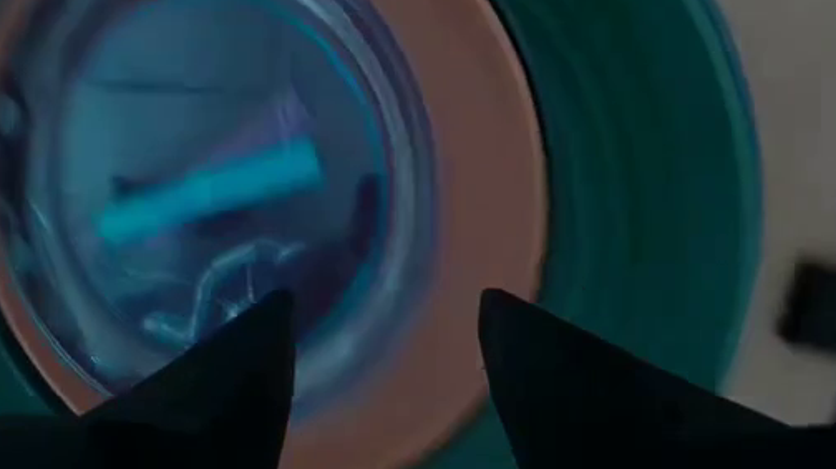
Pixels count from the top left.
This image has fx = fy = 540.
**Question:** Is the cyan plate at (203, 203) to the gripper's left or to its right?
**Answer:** left

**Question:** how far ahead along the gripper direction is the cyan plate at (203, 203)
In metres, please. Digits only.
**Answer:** 0.075

